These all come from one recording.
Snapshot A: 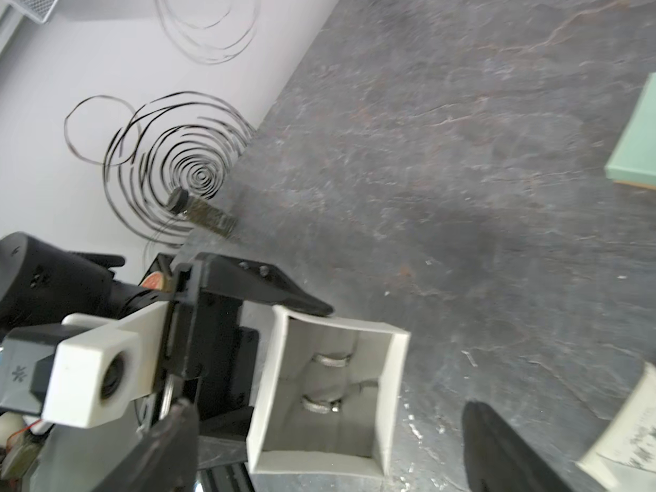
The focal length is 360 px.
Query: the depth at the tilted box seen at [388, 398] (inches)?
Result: 8 inches
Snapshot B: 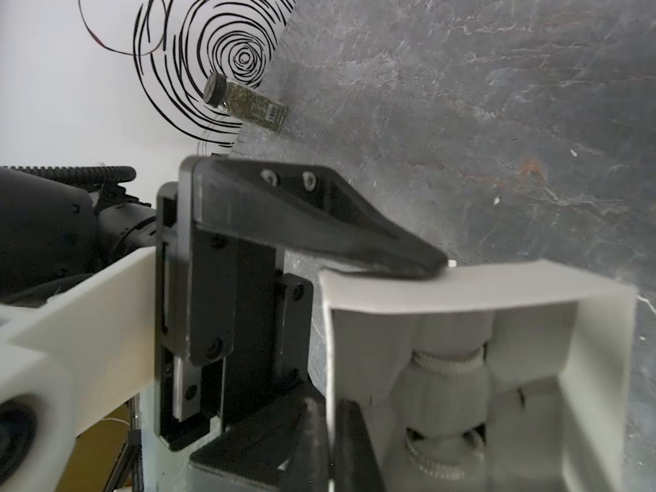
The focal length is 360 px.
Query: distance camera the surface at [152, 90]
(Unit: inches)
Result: 23 inches
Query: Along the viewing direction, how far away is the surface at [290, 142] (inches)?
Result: 19 inches
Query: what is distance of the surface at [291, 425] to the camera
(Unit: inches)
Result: 6 inches
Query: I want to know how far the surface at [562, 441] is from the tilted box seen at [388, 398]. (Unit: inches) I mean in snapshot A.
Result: 6 inches
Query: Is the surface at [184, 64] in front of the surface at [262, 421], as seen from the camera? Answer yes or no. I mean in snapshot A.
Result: No
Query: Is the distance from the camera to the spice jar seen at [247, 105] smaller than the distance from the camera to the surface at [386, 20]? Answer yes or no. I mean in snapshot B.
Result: No
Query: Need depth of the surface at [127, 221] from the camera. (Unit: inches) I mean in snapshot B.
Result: 7 inches
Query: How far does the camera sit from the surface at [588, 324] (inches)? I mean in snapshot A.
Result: 10 inches
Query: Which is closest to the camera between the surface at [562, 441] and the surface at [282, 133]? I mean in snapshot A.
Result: The surface at [562, 441]
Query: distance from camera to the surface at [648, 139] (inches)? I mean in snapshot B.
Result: 7 inches
